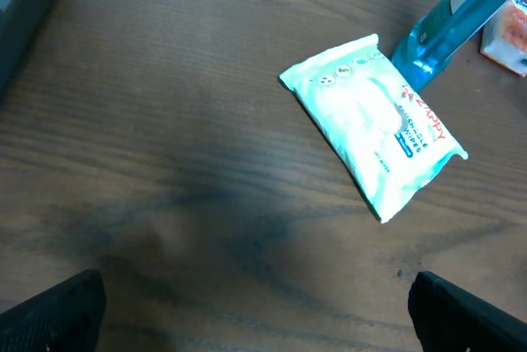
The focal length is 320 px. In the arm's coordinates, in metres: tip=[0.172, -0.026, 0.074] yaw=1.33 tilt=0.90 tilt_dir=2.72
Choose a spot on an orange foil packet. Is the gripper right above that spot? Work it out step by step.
Orange foil packet: at (513, 45)
Going straight down, the gripper lands at: (216, 303)
Error right in the picture ~ 0.262 m
Error up in the picture ~ 0.229 m
Picture right, in the arm's axes = (cos(yaw), sin(yaw)) = (cos(1.33), sin(1.33)) = (0.238, 0.971)
Picture up, in the arm's axes = (-sin(yaw), cos(yaw)) = (-0.971, 0.238)
Move = error right * picture right + error up * picture up = 0.262 * (0.238, 0.971) + 0.229 * (-0.971, 0.238) = (-0.160, 0.309) m
Target = tip + move = (0.172, -0.026) + (-0.160, 0.309) = (0.012, 0.283) m
Distance to move = sqrt((-0.160)**2 + 0.309**2) = 0.348 m
Lined up (within 0.02 m)? 0.348 >= 0.02, so no
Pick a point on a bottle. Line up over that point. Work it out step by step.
Bottle: at (458, 18)
Going straight down, the gripper lands at: (216, 303)
Error right in the picture ~ 0.145 m
Error up in the picture ~ 0.181 m
Picture right, in the arm's axes = (cos(yaw), sin(yaw)) = (cos(1.33), sin(1.33)) = (0.238, 0.971)
Picture up, in the arm's axes = (-sin(yaw), cos(yaw)) = (-0.971, 0.238)
Move = error right * picture right + error up * picture up = 0.145 * (0.238, 0.971) + 0.181 * (-0.971, 0.238) = (-0.141, 0.184) m
Target = tip + move = (0.172, -0.026) + (-0.141, 0.184) = (0.031, 0.158) m
Distance to move = sqrt((-0.141)**2 + 0.184**2) = 0.232 m
Lined up before the move (within 0.02 m)? 0.232 >= 0.02, so no
